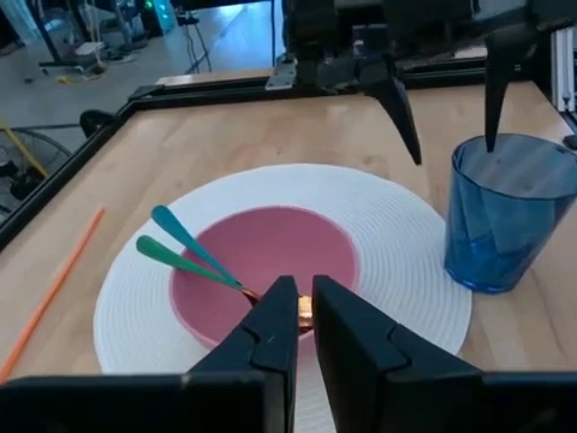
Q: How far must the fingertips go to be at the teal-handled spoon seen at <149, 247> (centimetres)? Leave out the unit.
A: 22.8
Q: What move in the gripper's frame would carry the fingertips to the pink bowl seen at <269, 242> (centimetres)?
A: 0.6 to the left; 8.7 down; 23.7 forward
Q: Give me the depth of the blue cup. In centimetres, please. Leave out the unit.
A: 31.2
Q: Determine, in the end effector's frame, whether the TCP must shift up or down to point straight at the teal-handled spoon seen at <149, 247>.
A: down
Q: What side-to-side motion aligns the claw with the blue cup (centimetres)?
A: 19.5 to the right
